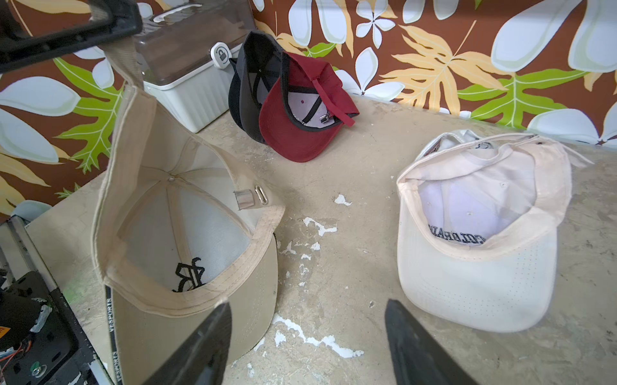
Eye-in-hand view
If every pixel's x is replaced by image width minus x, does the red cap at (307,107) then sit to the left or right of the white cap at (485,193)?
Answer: Right
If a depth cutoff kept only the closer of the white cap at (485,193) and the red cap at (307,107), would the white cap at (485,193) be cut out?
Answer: No
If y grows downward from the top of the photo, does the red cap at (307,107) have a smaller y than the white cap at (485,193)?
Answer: Yes
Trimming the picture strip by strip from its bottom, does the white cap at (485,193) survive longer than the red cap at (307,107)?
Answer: No
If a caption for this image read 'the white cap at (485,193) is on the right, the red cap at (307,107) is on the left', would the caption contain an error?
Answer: No
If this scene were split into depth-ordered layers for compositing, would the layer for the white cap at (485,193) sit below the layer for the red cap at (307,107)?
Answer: No
